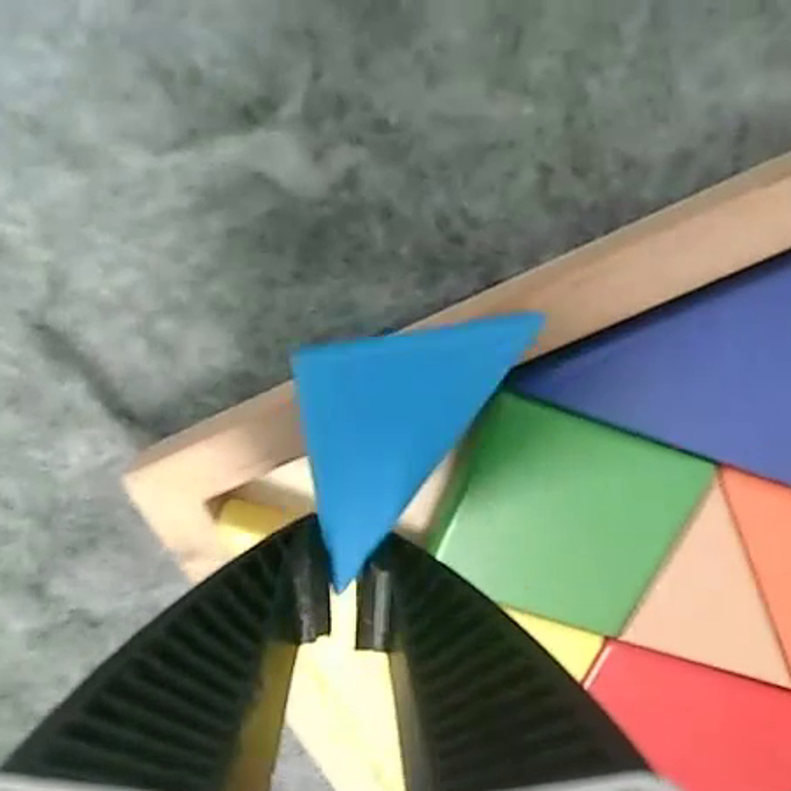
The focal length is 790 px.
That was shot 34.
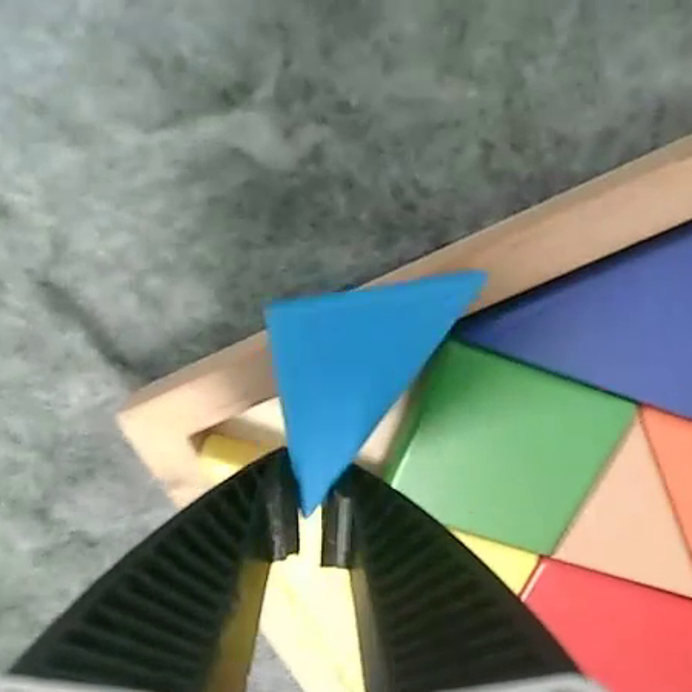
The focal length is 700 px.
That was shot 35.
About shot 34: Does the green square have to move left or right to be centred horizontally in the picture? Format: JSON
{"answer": "left"}

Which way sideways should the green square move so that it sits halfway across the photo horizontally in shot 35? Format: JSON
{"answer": "left"}

